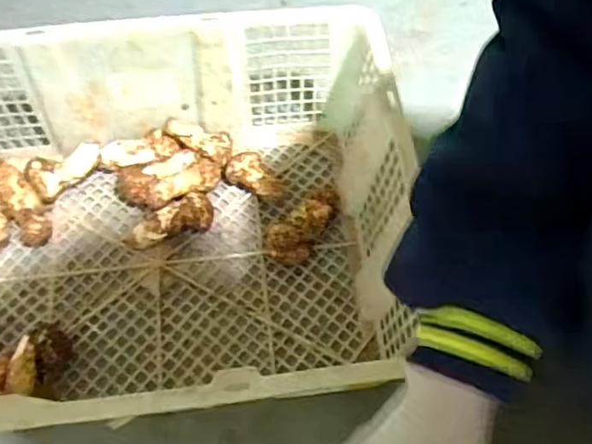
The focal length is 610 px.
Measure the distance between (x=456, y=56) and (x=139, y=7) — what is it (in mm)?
413

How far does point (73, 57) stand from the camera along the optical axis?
1.883ft

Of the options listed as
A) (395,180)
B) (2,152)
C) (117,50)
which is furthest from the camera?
(2,152)

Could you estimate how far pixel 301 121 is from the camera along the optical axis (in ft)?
2.251

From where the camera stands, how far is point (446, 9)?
2.559ft

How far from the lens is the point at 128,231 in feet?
2.093

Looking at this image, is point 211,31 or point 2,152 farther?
point 2,152

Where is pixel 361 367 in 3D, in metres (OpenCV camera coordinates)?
(0.045, 0.102, 0.424)

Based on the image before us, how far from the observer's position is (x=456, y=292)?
300mm

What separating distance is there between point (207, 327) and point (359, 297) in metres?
0.154

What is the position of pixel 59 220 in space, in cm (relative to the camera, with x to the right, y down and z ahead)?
(-25.2, -0.1, 64.8)

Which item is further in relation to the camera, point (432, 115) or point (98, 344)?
point (432, 115)

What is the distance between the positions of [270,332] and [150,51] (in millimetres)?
294

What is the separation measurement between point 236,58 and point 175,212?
16.6 cm

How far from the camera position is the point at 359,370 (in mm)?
424

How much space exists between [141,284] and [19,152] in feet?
0.709

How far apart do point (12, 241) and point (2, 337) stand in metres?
0.100

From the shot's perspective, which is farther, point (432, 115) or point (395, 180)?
point (432, 115)

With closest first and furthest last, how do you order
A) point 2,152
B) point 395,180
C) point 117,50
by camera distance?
point 395,180 < point 117,50 < point 2,152

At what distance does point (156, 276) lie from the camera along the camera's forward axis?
2.021 ft

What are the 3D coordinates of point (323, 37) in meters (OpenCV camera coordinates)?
(0.027, -0.178, 0.589)

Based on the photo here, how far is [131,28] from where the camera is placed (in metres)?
0.557

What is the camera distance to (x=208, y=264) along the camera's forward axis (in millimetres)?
625
